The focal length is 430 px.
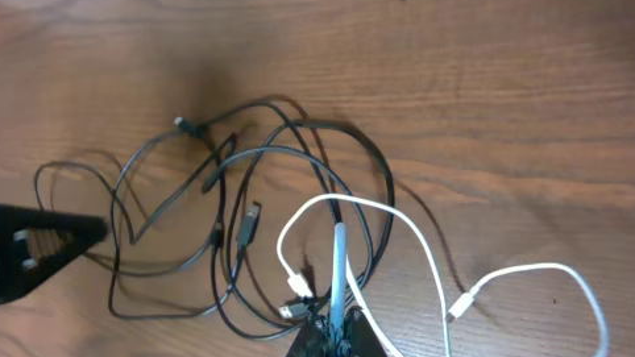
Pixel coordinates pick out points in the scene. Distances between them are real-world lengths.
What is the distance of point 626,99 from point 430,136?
13.5cm

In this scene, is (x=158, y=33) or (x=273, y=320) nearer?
(x=273, y=320)

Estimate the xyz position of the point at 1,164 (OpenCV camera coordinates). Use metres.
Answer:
(-0.506, -0.023, 0.693)

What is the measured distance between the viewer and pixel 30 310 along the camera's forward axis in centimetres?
59.5

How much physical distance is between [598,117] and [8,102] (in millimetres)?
822

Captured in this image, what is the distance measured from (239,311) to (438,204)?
220mm

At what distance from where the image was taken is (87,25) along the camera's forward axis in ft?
2.054

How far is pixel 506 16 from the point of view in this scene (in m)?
0.334

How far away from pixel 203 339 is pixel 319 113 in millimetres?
257

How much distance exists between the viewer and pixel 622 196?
27.7 cm

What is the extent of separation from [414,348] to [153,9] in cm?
50.5

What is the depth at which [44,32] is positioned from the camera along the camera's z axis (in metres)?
0.686

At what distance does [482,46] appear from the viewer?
1.113ft

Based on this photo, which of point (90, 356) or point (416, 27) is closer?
point (416, 27)

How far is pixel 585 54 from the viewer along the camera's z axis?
0.990 feet

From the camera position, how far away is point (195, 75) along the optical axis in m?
0.498

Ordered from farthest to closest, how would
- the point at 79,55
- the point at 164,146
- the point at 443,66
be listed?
1. the point at 79,55
2. the point at 164,146
3. the point at 443,66

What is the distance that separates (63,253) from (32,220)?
3.4cm

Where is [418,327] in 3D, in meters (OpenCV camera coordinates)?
(0.079, 0.117, 0.330)

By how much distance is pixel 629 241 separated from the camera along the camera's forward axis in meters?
0.271

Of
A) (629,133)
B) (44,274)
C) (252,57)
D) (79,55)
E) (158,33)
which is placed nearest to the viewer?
(629,133)

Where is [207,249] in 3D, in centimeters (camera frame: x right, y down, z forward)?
(-11.5, 7.5, 45.0)

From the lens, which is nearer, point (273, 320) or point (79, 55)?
point (273, 320)
